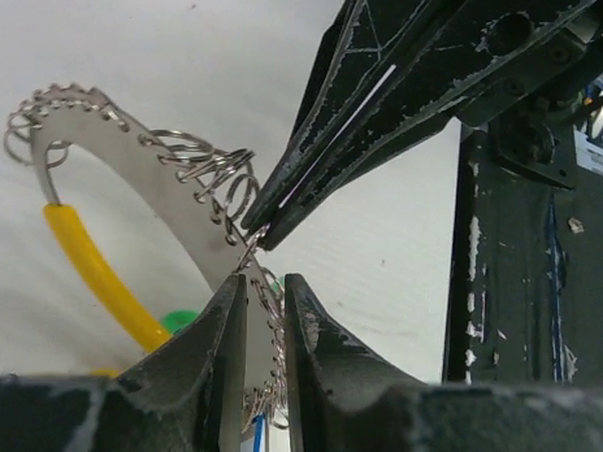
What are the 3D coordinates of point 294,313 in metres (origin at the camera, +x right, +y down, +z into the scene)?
(-0.002, 0.019, 0.110)

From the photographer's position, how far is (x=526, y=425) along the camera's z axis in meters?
0.033

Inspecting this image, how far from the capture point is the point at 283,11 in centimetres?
35.9

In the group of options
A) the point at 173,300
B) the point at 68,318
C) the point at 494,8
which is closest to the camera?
the point at 494,8

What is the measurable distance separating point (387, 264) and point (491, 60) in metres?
0.194

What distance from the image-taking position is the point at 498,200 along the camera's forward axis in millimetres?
349

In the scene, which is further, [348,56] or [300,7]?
[300,7]

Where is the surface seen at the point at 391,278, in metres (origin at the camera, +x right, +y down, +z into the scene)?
(0.051, 0.030, 0.292)

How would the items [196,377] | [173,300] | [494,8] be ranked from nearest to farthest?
[196,377]
[494,8]
[173,300]

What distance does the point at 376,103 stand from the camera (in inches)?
4.71

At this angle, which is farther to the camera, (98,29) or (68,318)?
(98,29)

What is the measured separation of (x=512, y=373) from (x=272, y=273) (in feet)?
0.487

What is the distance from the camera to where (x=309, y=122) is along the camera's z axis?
12.4 centimetres

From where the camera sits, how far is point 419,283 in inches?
11.72

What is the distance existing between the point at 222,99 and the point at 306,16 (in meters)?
0.109

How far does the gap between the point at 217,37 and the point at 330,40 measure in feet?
0.596

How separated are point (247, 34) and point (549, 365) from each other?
27.8cm

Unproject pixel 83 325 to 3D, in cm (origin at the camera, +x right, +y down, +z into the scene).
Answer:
(-9.7, 4.4, 22.0)

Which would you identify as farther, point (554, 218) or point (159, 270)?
point (554, 218)

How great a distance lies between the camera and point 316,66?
0.164m

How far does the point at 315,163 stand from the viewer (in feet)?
0.423

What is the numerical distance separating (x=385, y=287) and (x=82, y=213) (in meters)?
0.165

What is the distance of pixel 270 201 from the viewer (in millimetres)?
134
